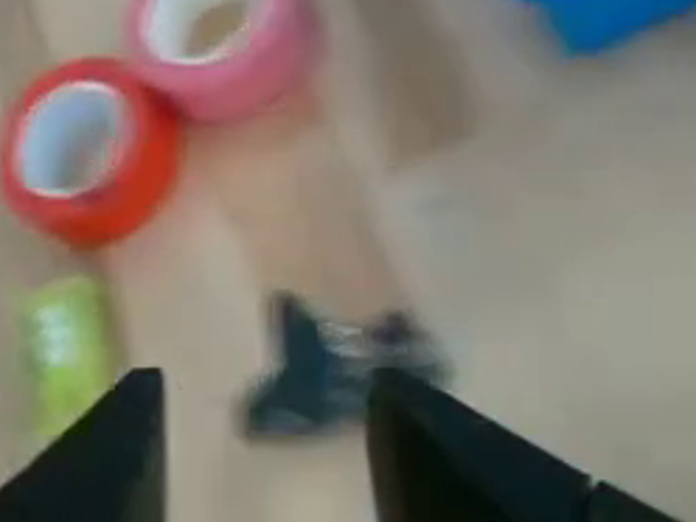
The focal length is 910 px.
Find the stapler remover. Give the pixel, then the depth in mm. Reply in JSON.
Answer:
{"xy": [335, 366], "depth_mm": 255}

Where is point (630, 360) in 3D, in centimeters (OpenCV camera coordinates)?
(6.9, 2.5, 24.1)

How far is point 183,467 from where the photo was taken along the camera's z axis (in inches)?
10.52

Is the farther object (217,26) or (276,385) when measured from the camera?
(217,26)

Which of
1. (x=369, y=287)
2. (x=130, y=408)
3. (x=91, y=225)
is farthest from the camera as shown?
(x=91, y=225)

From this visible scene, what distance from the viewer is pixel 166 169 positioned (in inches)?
11.68

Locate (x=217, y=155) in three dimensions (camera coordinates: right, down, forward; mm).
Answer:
(-44, -35, 300)

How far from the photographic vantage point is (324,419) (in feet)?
0.83

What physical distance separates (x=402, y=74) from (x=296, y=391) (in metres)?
0.10

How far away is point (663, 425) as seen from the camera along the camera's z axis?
0.766ft

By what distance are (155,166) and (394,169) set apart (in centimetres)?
7.7

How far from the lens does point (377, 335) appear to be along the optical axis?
26.2 centimetres

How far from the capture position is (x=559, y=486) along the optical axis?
0.08 metres

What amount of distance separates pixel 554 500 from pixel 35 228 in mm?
274

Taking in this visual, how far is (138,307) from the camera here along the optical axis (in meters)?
0.29

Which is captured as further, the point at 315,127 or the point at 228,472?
the point at 315,127

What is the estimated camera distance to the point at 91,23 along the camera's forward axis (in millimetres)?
340

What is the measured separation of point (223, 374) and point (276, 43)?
0.340ft
